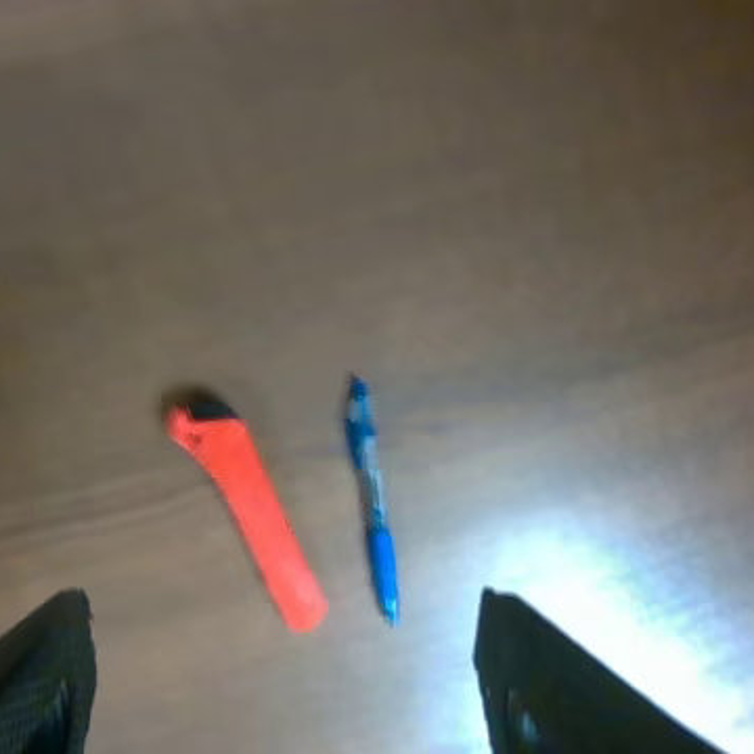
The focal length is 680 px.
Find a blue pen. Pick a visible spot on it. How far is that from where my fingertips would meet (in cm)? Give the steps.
Where the fingertips would meet: at (287, 624), depth ≈ 9.5 cm
Blue pen: at (363, 432), depth ≈ 39.3 cm
Ahead = object depth - fingertip depth = 39.3 - 9.5 = 29.8 cm
Right of the fingertips ≈ 4.3 cm
Down from the fingertips ≈ -0.2 cm
Straight-line distance = √(ahead² + right² + down²) = √(29.8² + 4.3² + (-0.2)²) = 30.1 cm
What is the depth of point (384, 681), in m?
0.404
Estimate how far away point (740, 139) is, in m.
0.423
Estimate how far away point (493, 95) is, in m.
0.407
